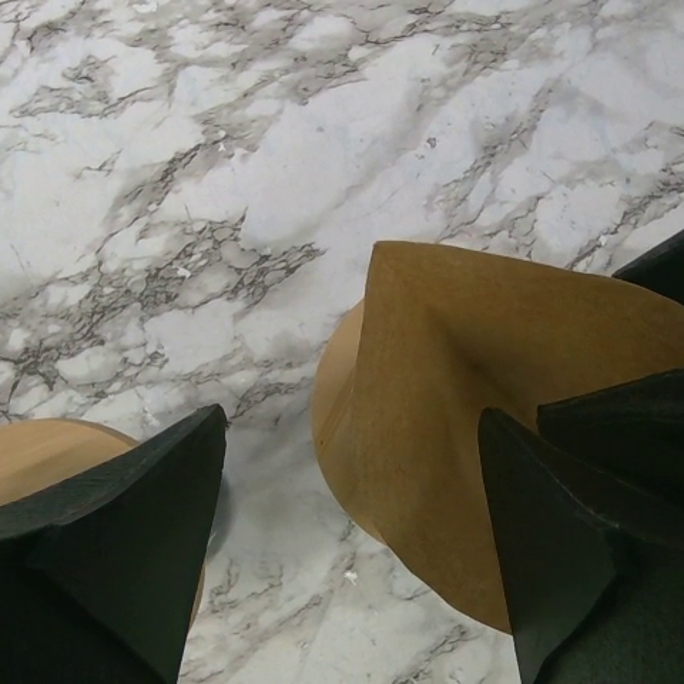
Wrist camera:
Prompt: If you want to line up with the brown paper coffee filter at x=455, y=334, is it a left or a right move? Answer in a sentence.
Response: Aligning the TCP with the brown paper coffee filter at x=455, y=334 requires a shift to the right.

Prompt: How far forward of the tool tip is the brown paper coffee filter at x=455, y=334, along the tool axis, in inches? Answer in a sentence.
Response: Depth-wise, along the approach, the brown paper coffee filter at x=455, y=334 lies in front of the fingers by 0.5 in.

